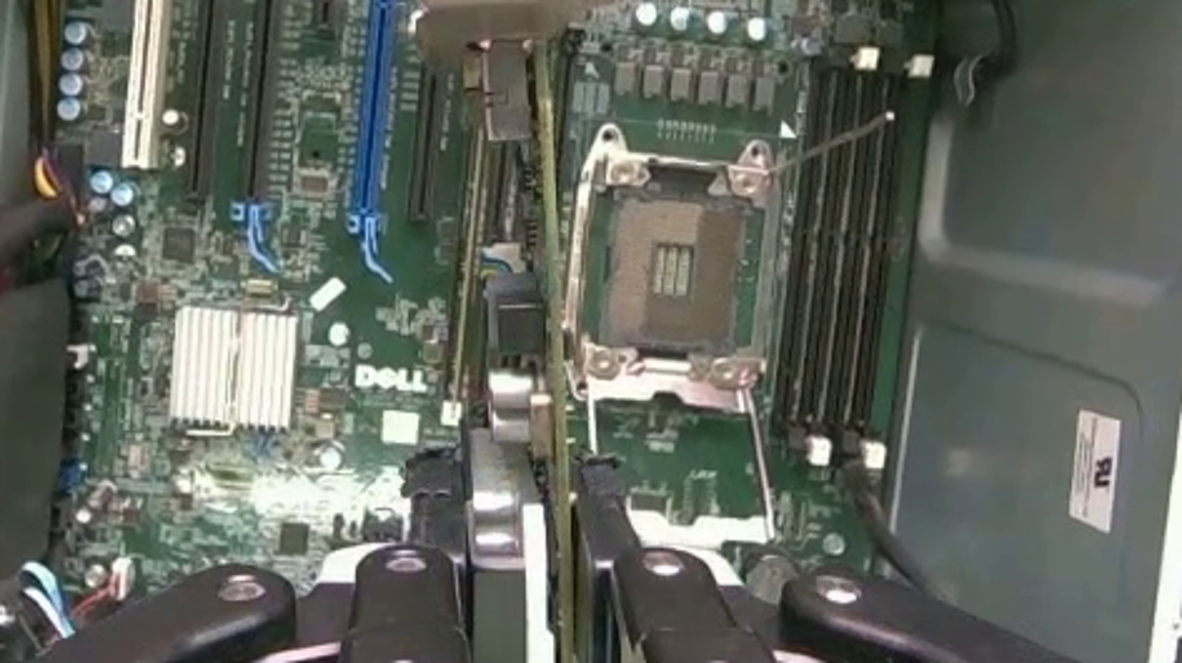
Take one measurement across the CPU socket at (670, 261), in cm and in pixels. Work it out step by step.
Actual size ~ 8.6 cm
Edges: (657, 393), (681, 159)
Size in the image = sqrt((681 - 657)**2 + (393 - 159)**2) = 235 px
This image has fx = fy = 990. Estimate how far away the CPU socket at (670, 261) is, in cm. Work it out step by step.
Depth = focal length * actual size / size in the image = 990 * 8.6 / 235 = 36.2 cm
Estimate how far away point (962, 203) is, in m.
0.35
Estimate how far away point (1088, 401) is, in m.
0.27
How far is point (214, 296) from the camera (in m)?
0.36
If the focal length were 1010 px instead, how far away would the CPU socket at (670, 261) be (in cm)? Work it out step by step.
Depth = focal length * actual size / size in the image = 1010 * 8.6 / 235 = 37.0 cm
